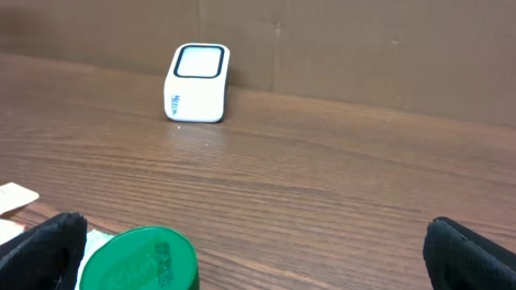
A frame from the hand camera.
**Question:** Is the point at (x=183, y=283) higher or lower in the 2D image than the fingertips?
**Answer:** Lower.

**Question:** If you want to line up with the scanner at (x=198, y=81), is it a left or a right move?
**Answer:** Left.

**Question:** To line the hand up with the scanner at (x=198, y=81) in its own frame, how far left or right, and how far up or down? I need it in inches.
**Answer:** Left: 3.5 inches / down: 4.6 inches.

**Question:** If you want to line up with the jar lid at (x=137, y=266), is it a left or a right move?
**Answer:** Left.

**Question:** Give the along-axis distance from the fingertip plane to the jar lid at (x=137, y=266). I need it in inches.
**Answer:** Around 3.0 inches.

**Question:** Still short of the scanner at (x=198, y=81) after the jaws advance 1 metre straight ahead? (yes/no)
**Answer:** No.

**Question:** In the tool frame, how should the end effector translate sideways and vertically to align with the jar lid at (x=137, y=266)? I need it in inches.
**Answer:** Left: 2.7 inches / down: 4.0 inches.

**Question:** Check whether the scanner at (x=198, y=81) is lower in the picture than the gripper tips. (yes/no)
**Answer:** No.

